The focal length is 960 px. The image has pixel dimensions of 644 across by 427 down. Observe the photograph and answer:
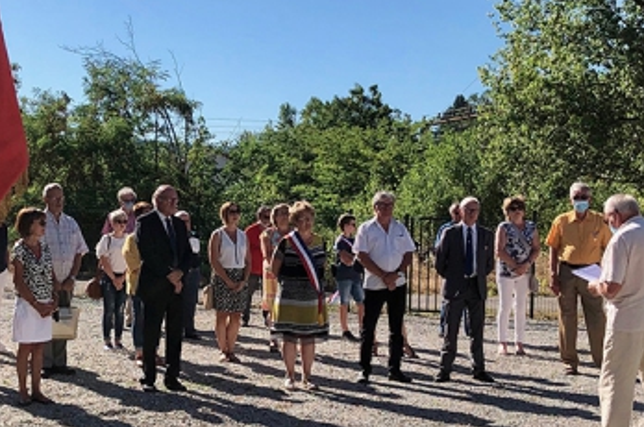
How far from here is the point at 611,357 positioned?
7.08 metres

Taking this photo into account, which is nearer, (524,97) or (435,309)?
(435,309)

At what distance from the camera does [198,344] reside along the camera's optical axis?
1390 cm

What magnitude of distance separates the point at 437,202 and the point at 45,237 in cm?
2207

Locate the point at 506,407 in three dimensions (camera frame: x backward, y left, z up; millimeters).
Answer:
(-9687, -1773, -1912)

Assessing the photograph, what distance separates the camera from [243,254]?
38.5 feet

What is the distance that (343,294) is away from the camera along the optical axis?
14.3 m

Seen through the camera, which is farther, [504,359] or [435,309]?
[435,309]

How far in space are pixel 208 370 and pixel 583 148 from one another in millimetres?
15040

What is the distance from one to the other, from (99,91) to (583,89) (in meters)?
12.5

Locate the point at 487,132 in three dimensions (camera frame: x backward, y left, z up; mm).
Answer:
(-26656, -4267, 2098)

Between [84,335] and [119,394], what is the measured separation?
5.04 metres

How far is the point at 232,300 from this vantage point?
39.3ft

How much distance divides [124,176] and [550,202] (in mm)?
11217

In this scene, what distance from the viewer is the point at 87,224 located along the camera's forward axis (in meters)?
25.7

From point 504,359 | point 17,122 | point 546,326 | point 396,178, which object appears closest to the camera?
point 17,122

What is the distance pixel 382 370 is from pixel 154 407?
138 inches

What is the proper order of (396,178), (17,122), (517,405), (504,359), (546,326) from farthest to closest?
(396,178), (546,326), (504,359), (517,405), (17,122)

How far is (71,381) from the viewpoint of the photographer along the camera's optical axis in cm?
1043

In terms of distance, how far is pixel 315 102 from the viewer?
56478 millimetres

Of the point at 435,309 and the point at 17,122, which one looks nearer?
the point at 17,122

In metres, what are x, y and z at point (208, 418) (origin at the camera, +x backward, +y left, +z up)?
(-8.77, 1.05, -1.90)

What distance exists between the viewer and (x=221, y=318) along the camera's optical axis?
40.5 feet
